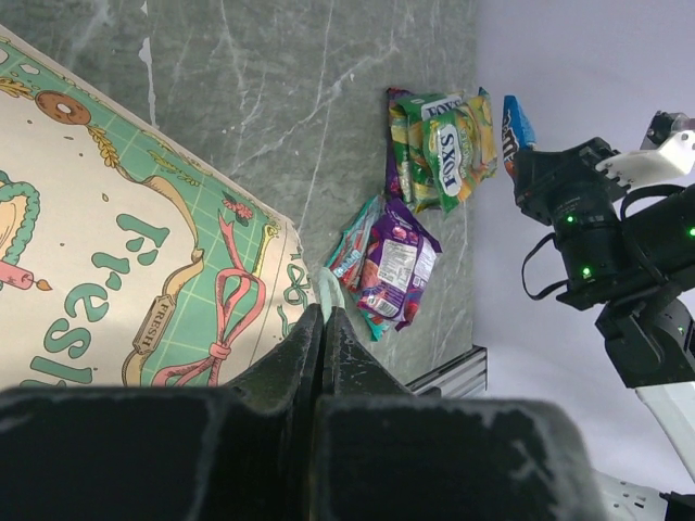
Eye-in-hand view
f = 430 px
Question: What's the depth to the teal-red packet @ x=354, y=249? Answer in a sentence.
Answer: Seen from the camera, the teal-red packet @ x=354, y=249 lies at a depth of 53.6 cm.

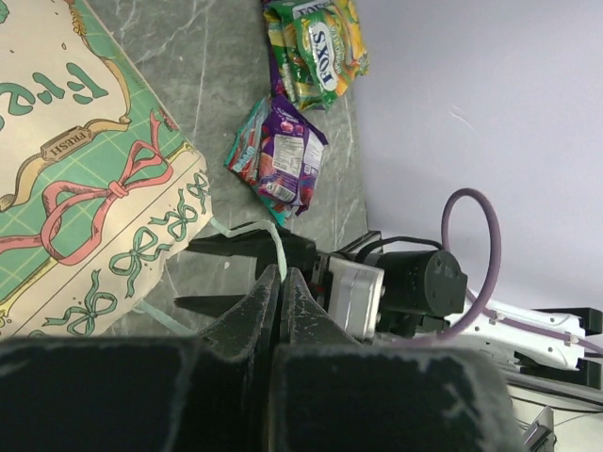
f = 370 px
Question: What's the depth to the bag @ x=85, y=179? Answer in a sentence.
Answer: Seen from the camera, the bag @ x=85, y=179 lies at a depth of 18.5 cm.

